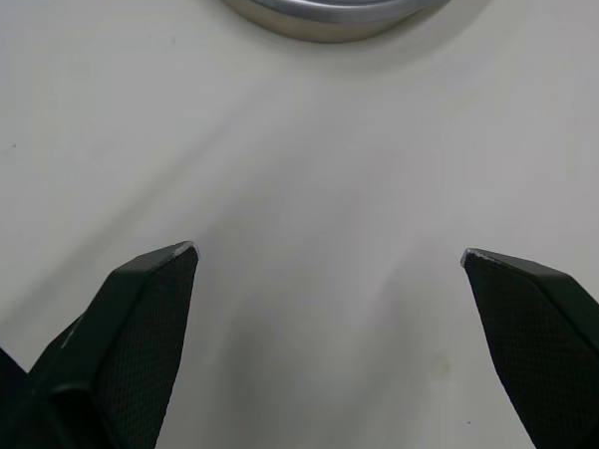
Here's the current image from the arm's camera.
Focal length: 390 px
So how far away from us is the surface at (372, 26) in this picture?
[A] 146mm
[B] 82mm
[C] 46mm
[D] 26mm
[A]
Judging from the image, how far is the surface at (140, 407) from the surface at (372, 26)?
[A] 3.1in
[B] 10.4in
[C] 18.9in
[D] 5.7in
[D]
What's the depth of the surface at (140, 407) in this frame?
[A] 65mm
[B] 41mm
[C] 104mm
[A]
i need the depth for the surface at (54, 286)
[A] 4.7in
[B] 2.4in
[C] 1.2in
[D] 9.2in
[A]
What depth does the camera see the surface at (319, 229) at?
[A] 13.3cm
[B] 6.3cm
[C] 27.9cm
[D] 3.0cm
[A]
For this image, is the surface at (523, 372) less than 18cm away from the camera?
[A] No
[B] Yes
[B]
